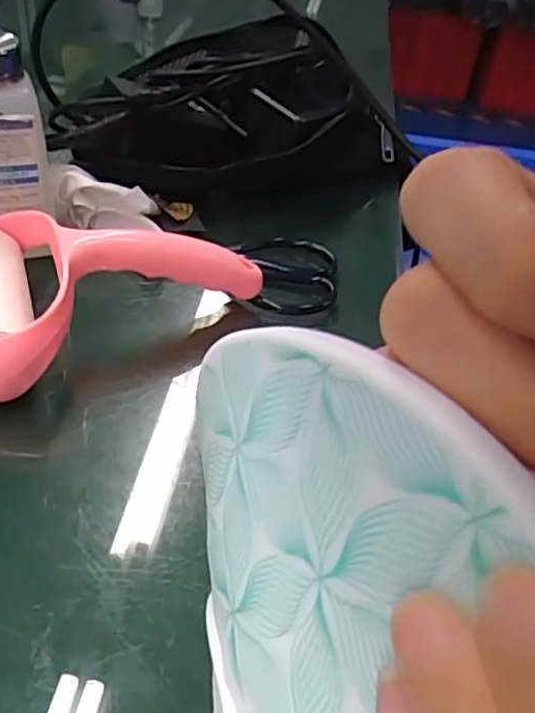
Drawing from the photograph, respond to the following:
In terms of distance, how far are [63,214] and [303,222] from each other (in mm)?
209

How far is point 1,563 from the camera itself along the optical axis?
100.6cm

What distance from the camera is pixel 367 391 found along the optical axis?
10.5 cm

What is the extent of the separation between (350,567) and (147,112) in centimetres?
38.9

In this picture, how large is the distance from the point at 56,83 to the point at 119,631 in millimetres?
1360

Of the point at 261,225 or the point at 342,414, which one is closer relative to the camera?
the point at 342,414

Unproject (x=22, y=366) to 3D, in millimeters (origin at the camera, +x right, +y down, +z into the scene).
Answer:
(-117, 5, 305)

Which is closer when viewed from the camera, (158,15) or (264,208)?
(264,208)

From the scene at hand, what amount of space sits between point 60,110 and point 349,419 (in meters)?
0.385

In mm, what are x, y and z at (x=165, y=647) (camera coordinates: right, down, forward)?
(-38, 107, 238)

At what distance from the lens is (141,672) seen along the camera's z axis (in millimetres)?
228

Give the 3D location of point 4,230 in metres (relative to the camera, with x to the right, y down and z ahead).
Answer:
(-0.152, -0.073, 0.369)

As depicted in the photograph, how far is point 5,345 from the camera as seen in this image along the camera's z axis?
29.6 centimetres

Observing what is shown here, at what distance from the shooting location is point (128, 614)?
24.5cm

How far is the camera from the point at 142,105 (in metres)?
0.423

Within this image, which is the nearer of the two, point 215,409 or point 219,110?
point 215,409

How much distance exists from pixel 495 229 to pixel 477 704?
60 mm

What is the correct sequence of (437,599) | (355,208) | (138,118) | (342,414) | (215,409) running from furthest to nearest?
1. (355,208)
2. (138,118)
3. (215,409)
4. (342,414)
5. (437,599)

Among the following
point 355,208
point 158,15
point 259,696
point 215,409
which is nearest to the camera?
point 259,696

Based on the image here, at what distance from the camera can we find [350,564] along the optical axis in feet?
0.356

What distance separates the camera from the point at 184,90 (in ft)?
1.554

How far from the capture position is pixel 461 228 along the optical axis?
97mm

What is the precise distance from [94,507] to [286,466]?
102.6 cm
